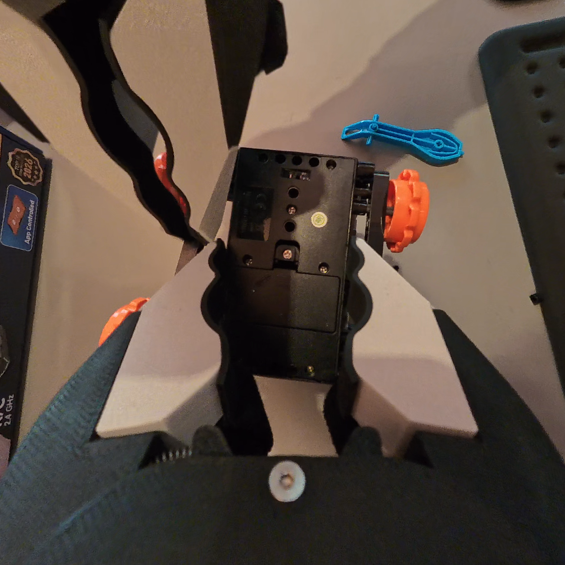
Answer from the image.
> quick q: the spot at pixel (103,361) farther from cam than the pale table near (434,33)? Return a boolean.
false
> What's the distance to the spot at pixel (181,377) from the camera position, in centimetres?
The depth is 7.2cm.
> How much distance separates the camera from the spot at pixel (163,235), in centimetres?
Around 26.7cm.
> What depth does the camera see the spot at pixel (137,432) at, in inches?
It's about 2.4in away.
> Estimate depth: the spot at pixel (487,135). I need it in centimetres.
It's roughly 24.0cm from the lens.
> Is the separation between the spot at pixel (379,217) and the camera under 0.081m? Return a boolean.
false
